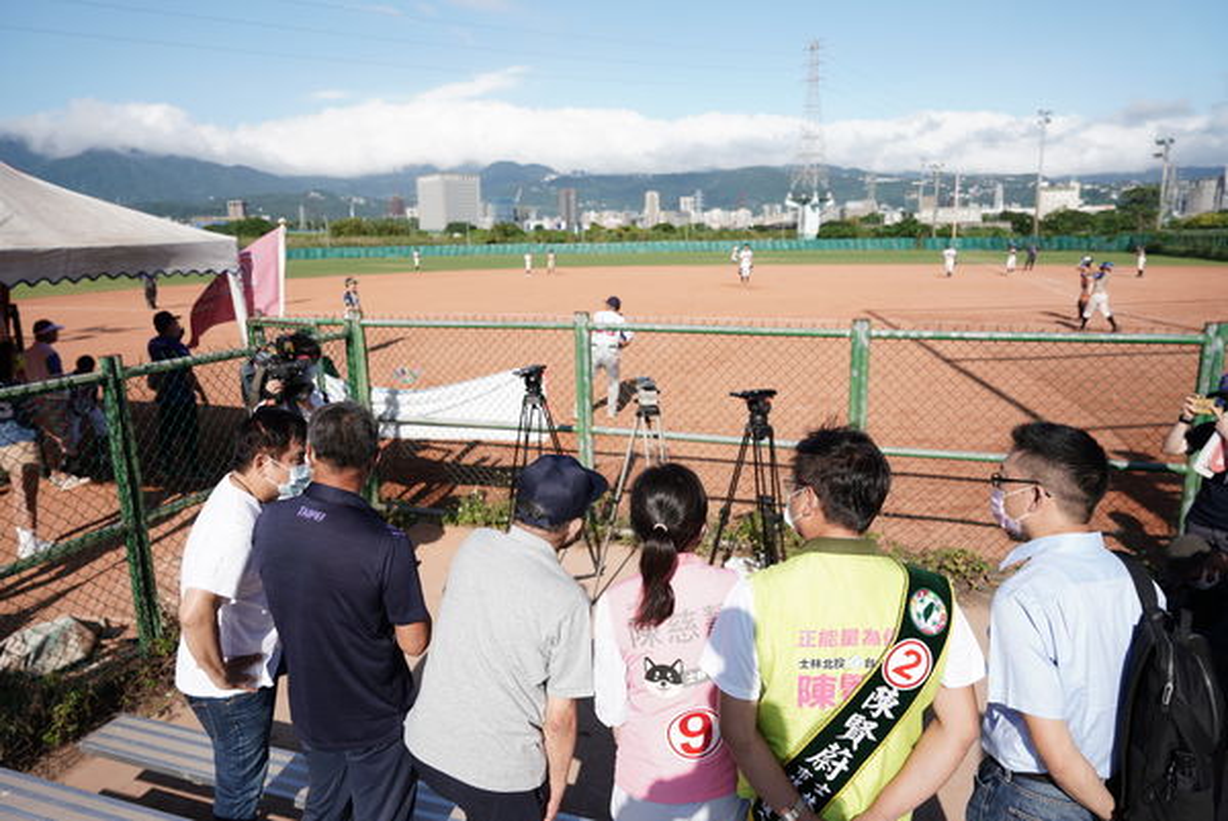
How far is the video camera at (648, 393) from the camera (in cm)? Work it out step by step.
Opposite edges: (645, 376), (645, 415)
True span ≈ 33.7 cm
Span in the image = 415 - 376 = 39 px
Focal length ≈ 750 px
Depth = focal length · true span / span in the image = 750 · 33.7 / 39 = 648.1 cm
